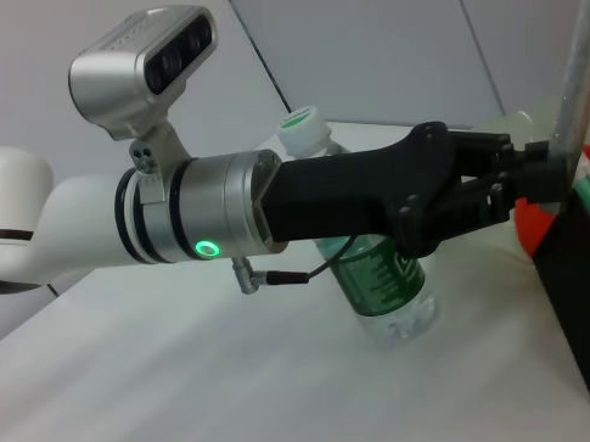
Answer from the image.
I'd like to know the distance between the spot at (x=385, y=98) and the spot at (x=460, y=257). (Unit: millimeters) The distance of the spot at (x=385, y=98) from the spot at (x=460, y=257) is about 317 millimetres.
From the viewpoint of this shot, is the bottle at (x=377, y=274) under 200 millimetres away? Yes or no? No
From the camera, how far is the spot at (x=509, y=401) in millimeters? The estimated depth of the spot at (x=509, y=401) from the camera is 438 millimetres.
